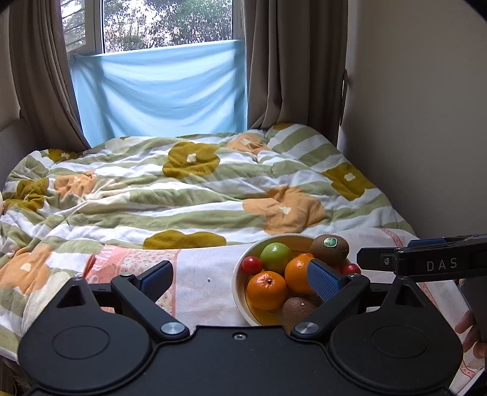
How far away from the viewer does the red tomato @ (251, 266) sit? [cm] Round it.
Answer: around 33 centimeters
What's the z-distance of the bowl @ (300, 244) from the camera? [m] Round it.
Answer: around 0.40 meters
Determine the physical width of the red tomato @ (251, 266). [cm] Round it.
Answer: around 3 centimeters
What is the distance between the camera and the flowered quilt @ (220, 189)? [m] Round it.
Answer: around 0.85 meters
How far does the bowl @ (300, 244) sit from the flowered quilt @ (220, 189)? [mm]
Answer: around 514 millimeters
